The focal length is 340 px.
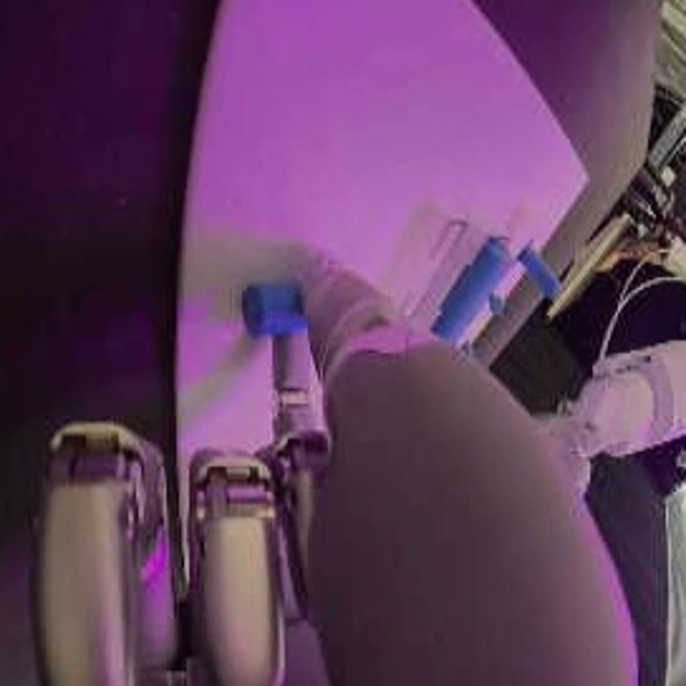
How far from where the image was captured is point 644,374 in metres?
0.346

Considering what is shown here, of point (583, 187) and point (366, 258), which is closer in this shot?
point (366, 258)

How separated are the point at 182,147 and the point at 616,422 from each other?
19.14 inches

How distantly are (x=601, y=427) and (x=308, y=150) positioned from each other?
444 mm

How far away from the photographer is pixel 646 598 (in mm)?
1191

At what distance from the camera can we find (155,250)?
0.086 m

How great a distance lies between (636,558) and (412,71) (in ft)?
7.696

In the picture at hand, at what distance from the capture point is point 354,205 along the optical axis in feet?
0.406

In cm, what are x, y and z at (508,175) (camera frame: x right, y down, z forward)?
(9.7, -8.4, 18.4)

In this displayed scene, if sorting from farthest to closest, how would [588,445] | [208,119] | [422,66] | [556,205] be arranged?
1. [588,445]
2. [556,205]
3. [422,66]
4. [208,119]

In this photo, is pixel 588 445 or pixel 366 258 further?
pixel 588 445

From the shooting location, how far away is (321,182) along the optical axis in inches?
4.23

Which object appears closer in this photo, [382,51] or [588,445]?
[382,51]

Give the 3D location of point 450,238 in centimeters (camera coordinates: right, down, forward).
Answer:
(5.2, -4.2, 16.1)

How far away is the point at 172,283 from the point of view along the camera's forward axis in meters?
0.097

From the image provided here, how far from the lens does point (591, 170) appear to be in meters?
0.295

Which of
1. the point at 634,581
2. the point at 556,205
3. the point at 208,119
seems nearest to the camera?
the point at 208,119

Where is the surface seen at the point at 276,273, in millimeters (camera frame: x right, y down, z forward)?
(-24, -20, 120)

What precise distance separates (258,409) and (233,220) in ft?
0.308

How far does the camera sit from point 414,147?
0.406ft

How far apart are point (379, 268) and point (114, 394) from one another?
0.121 m

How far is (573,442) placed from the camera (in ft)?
1.232
